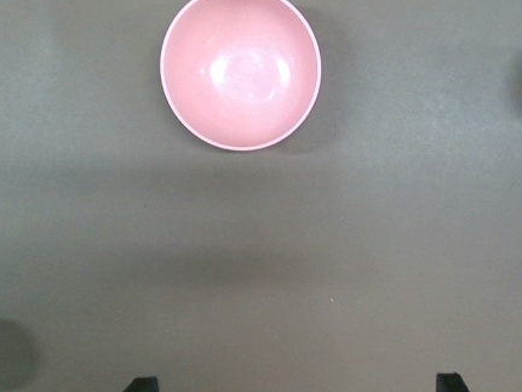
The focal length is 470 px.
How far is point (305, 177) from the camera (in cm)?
45.6
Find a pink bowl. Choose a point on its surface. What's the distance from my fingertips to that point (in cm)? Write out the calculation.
Where the fingertips would meet: pixel (300, 380), depth ≈ 16.4 cm
Pink bowl: pixel (240, 55), depth ≈ 42.7 cm
Ahead = object depth - fingertip depth = 42.7 - 16.4 = 26.3 cm
Right of the fingertips ≈ -7.2 cm
Down from the fingertips ≈ -20.0 cm
Total distance = sqrt(ahead^2 + right^2 + down^2) = sqrt(26.3^2 + (-7.2)^2 + (-20.0)^2) = 33.8 cm
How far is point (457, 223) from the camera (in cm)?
46.2
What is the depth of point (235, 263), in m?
0.47
